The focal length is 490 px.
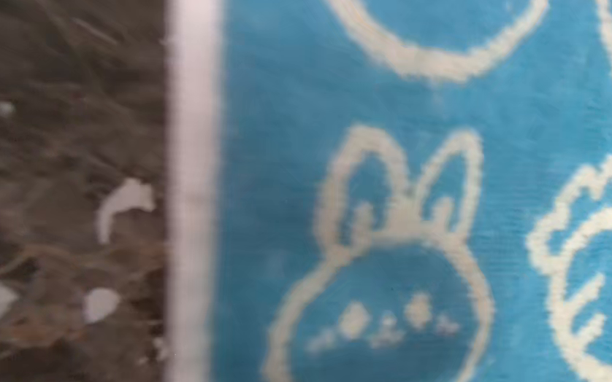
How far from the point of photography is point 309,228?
0.336ft

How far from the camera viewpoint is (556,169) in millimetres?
109

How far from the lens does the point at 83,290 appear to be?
0.345ft

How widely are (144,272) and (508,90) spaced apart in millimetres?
84

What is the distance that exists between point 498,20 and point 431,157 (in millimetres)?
31

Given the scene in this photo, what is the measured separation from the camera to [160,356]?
0.110m

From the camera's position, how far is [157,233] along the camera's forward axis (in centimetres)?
10.6

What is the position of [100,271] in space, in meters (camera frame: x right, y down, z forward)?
(-0.038, 0.014, 0.105)

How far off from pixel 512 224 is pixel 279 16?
0.221 ft

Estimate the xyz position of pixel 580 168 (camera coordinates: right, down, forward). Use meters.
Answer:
(0.067, -0.005, 0.110)

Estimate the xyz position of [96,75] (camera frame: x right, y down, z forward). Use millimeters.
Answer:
(-37, -20, 100)

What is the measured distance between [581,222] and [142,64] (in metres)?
0.105

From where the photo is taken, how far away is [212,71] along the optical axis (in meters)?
0.095

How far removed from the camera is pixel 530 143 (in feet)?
0.348

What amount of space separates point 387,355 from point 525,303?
37 millimetres

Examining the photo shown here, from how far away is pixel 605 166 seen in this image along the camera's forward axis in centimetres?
11.2

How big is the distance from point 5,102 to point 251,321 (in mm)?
57

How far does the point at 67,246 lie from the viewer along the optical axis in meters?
0.104
